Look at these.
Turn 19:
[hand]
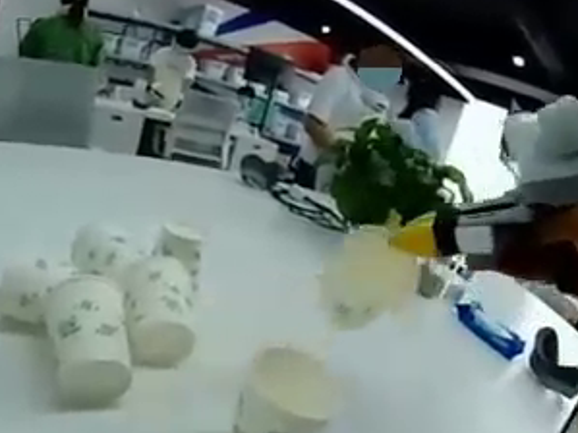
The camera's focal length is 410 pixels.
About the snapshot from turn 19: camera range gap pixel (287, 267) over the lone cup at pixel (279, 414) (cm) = 46.0
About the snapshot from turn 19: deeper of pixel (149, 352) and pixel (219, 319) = pixel (219, 319)
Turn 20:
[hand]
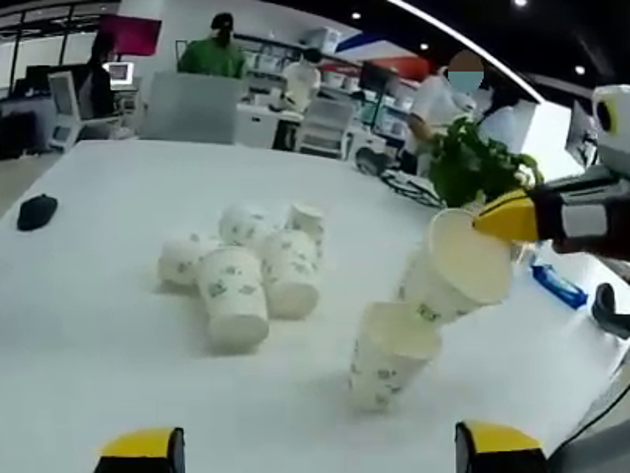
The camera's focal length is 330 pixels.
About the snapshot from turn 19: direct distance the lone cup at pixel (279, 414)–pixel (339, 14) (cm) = 630.4
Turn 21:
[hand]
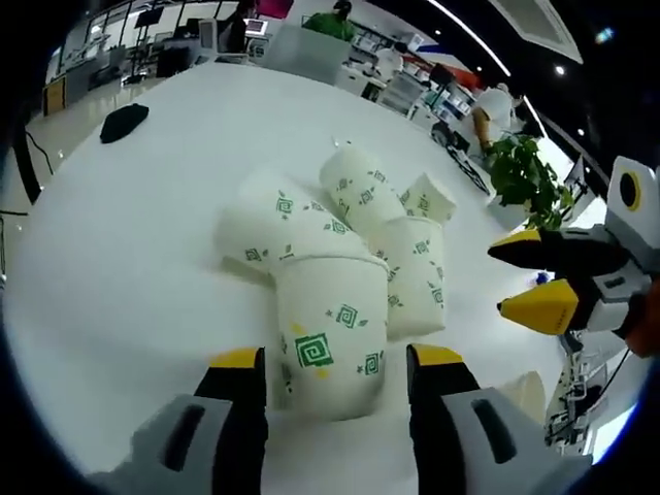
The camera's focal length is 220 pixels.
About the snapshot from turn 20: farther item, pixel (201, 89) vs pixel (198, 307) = pixel (201, 89)
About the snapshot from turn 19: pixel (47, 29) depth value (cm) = 179.0
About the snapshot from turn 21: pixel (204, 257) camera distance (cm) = 15.1
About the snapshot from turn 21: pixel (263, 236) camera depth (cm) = 12.3
